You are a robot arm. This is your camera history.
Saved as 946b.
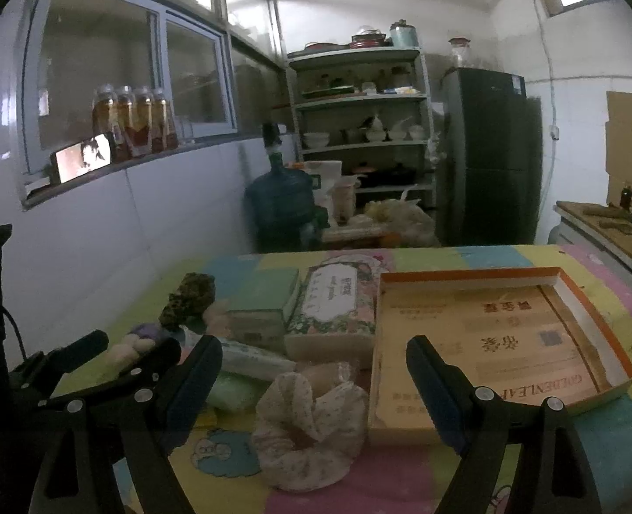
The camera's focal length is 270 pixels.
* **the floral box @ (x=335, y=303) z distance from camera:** 27.0 cm
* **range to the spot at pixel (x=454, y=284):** 33.5 cm
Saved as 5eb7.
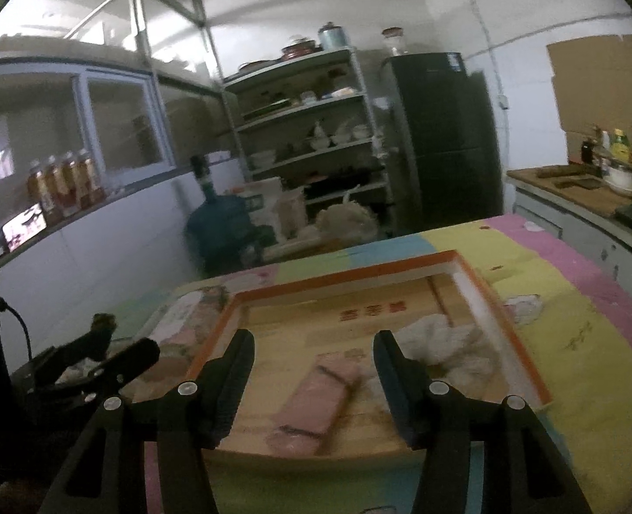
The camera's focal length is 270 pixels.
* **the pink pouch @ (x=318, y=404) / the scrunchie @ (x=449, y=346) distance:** 10.8 cm
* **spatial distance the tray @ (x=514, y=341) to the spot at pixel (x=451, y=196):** 181.6 cm
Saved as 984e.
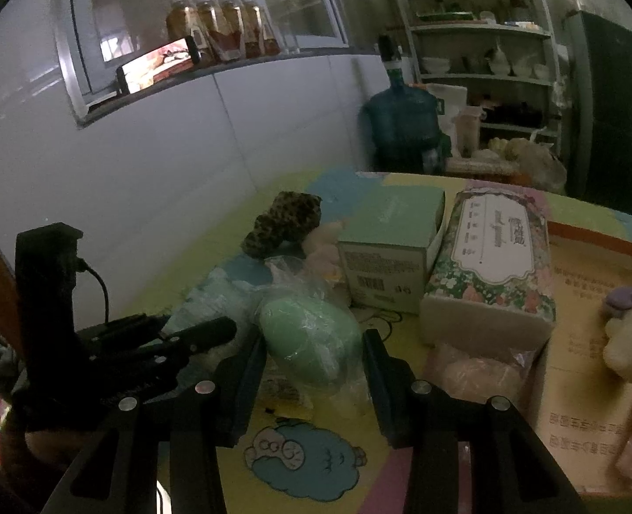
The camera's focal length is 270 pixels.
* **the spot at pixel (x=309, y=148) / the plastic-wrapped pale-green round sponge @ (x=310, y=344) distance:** 62.8 cm
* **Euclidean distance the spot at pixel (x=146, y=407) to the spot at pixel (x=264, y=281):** 21.8 cm
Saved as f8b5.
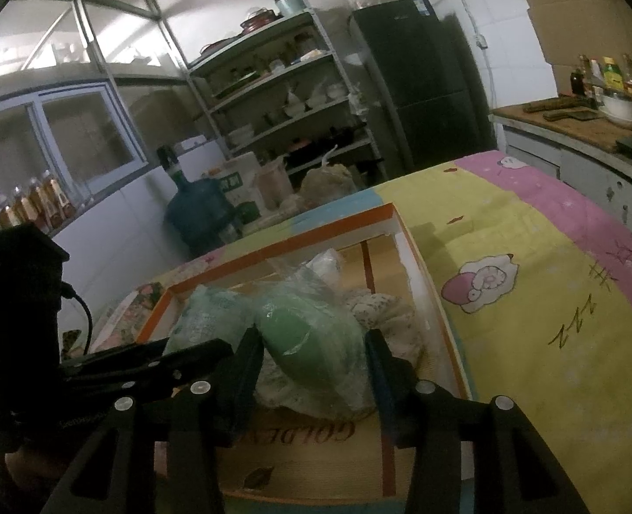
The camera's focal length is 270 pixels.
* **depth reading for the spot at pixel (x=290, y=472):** 11.2 cm
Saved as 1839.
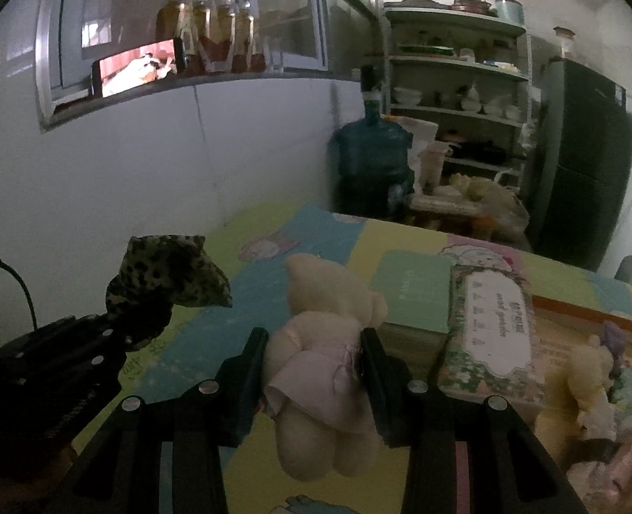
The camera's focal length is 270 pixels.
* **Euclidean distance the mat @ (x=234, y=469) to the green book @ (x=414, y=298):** 18.3 cm
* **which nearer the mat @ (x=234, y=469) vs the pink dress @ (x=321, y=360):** the pink dress
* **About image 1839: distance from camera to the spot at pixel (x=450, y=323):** 17.6 cm
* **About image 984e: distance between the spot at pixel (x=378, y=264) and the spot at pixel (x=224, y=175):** 37.9 cm
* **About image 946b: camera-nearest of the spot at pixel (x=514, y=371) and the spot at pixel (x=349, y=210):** the spot at pixel (x=514, y=371)
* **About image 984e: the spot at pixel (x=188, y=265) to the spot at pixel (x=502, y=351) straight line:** 38.0 cm
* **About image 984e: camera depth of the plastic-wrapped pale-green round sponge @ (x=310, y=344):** 9.7 cm
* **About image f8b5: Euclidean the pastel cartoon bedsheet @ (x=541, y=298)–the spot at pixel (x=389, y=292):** 11.3 cm
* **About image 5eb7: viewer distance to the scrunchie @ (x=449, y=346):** 17.8 cm
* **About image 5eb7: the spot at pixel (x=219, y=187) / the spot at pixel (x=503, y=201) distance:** 203.0 cm
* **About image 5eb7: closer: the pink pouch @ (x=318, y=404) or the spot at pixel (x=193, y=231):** the pink pouch @ (x=318, y=404)
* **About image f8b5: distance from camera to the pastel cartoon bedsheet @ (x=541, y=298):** 12.6 cm
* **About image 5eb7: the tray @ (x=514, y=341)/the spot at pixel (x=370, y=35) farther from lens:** the spot at pixel (x=370, y=35)
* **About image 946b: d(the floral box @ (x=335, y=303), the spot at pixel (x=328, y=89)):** 185.8 cm
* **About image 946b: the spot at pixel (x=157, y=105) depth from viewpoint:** 51.1 cm
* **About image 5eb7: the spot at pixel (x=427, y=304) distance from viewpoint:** 27.2 cm
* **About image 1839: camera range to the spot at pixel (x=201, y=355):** 23.4 cm
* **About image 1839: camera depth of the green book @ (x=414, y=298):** 18.4 cm
